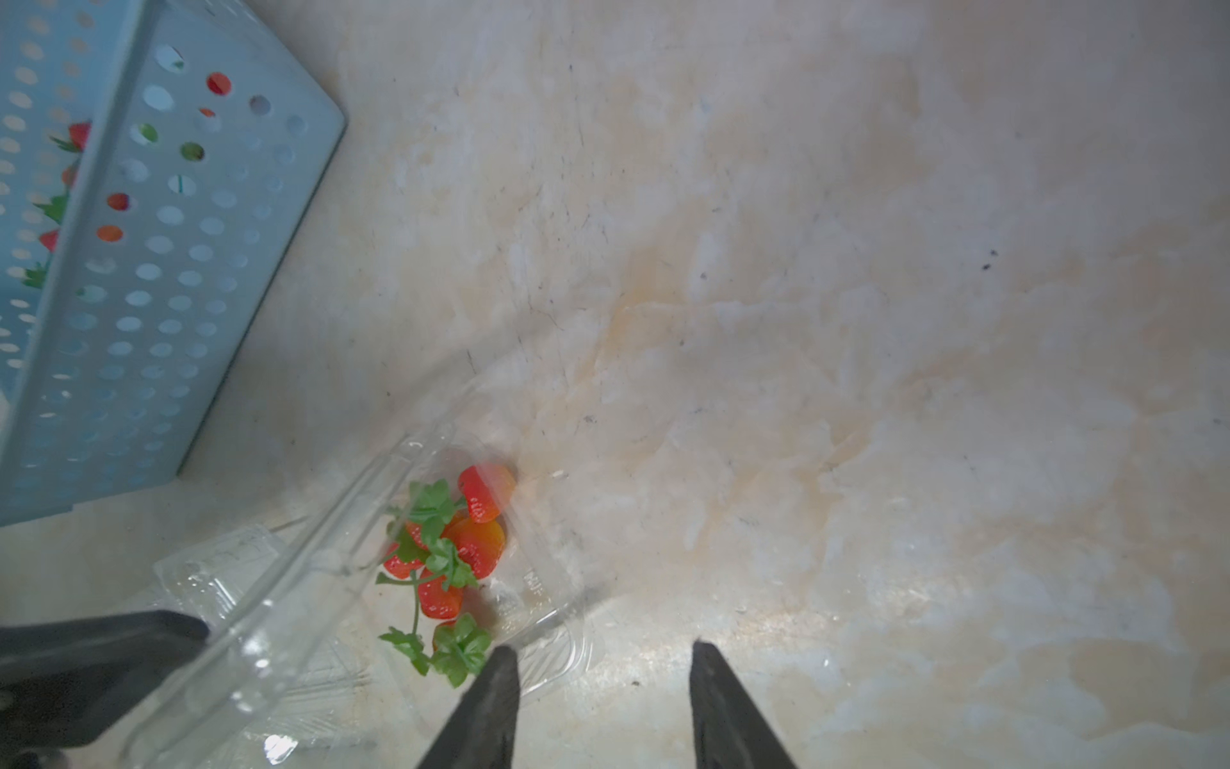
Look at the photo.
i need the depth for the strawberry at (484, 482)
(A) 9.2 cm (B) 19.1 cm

(B)

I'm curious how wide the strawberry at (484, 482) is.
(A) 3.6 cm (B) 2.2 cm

(B)

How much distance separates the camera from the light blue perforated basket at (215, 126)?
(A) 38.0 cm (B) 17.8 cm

(B)

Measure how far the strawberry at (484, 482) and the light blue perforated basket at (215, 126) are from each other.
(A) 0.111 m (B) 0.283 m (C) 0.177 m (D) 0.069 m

(C)

